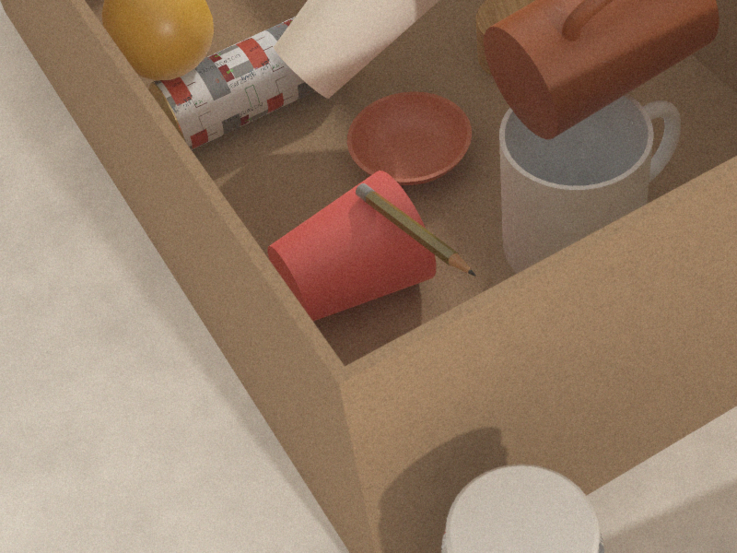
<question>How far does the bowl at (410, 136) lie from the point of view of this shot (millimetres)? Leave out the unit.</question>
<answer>892</answer>
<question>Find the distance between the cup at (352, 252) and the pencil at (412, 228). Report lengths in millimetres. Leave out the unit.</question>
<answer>46</answer>
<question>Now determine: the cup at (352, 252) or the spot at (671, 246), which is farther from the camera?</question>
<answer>cup at (352, 252)</answer>
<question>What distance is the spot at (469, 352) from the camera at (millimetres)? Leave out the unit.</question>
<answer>551</answer>
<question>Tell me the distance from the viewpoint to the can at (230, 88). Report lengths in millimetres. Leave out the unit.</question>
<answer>880</answer>
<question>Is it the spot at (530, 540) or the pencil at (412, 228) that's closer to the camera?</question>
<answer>spot at (530, 540)</answer>
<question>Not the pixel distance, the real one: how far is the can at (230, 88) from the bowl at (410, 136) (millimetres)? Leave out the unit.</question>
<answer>127</answer>
